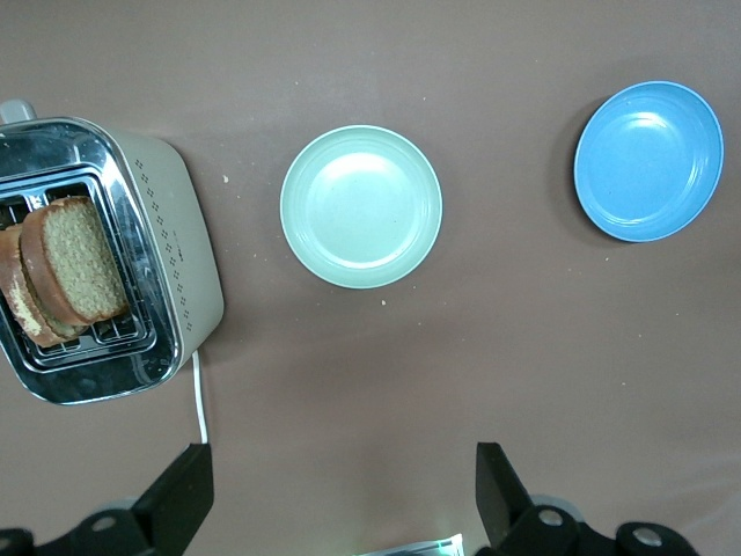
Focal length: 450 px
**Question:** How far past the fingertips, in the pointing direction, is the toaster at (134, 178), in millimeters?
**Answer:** 234 mm forward.

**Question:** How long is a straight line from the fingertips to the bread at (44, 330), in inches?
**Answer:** 12.6 in away.

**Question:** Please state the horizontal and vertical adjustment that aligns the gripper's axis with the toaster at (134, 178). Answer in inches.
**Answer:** The gripper should go 7.8 in to the left and 5.2 in up.

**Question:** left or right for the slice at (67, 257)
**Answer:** Hmm, left.

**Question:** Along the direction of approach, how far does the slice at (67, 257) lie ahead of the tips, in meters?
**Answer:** Approx. 0.199 m.

